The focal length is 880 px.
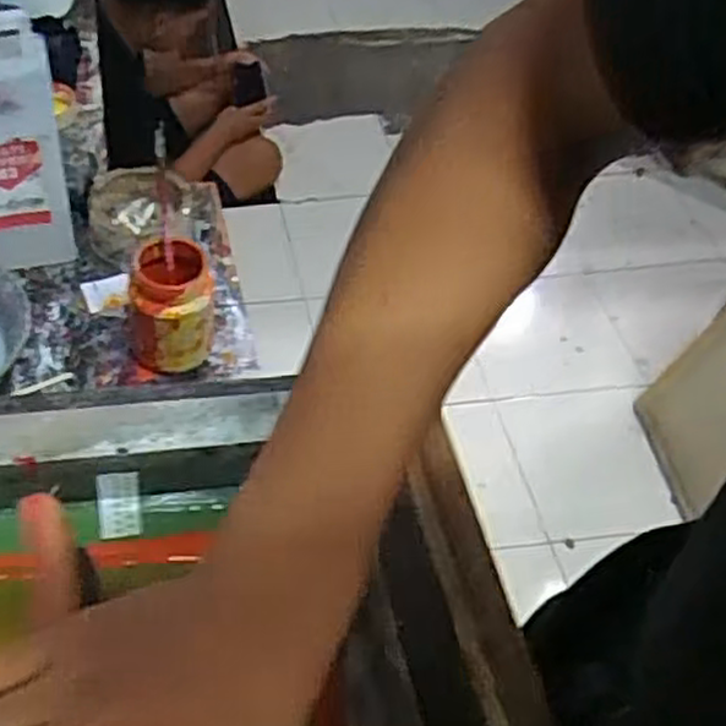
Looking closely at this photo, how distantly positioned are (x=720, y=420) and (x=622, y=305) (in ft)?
1.011

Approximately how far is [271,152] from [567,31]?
1733 millimetres

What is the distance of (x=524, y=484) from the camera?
5.408ft

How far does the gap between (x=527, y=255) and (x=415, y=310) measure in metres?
0.049

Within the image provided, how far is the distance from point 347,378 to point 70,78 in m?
0.762

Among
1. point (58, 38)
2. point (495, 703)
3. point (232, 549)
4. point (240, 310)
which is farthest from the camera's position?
point (58, 38)

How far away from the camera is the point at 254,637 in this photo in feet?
0.965

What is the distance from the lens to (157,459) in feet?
1.416

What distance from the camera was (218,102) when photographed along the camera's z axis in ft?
7.037

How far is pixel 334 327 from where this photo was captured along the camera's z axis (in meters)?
0.338

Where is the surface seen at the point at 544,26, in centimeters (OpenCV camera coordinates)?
(6.7, -13.2, 37.5)

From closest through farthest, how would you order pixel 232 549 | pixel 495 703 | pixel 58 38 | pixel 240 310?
pixel 232 549 → pixel 495 703 → pixel 240 310 → pixel 58 38

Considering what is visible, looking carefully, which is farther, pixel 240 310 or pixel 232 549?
pixel 240 310

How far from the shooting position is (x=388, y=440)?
325mm

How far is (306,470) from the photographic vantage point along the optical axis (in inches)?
12.28

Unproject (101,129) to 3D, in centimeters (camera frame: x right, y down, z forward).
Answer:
(-27.5, -24.5, 89.1)

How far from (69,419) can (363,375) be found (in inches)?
7.17

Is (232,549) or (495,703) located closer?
(232,549)

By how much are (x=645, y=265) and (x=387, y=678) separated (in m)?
1.620

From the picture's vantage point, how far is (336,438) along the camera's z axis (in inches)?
12.50

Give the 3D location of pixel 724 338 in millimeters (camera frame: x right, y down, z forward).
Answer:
(565, -37, 1601)

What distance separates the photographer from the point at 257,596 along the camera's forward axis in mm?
298
